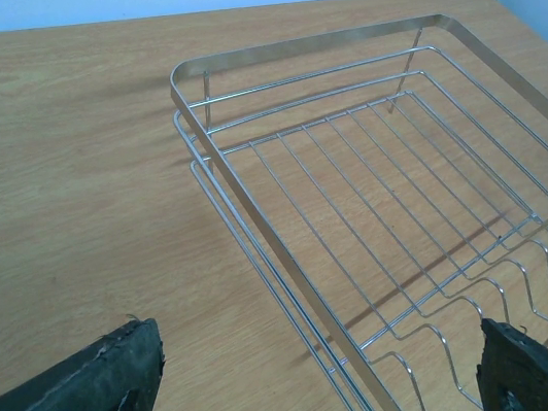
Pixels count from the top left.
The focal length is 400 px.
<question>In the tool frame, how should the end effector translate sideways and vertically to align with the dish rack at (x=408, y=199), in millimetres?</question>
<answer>It's 89 millimetres right and 103 millimetres down in the gripper's frame.</answer>
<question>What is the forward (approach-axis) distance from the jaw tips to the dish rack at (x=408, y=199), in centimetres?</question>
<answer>Still 30 centimetres.</answer>
